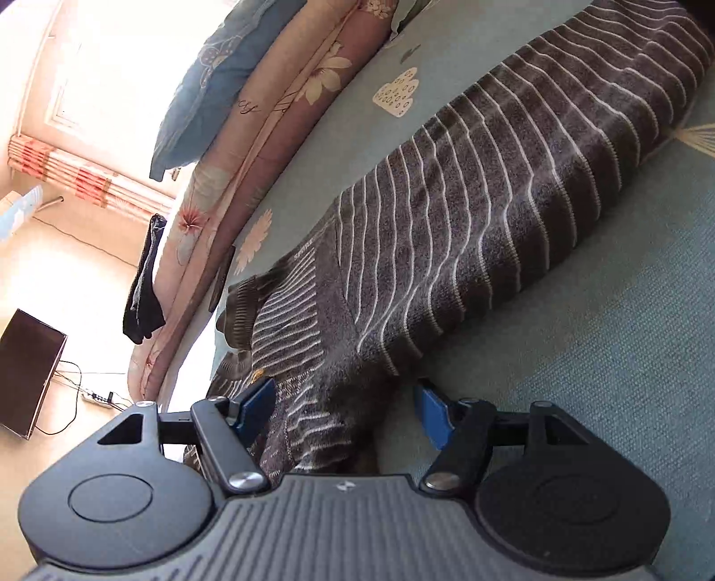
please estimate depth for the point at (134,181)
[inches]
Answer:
82.2 in
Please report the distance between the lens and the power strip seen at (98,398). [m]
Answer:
1.533 m
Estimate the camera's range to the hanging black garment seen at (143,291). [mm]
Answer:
880 mm
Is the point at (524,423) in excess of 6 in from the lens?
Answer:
no
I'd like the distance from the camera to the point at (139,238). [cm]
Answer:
234.3 cm
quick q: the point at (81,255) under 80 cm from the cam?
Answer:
no
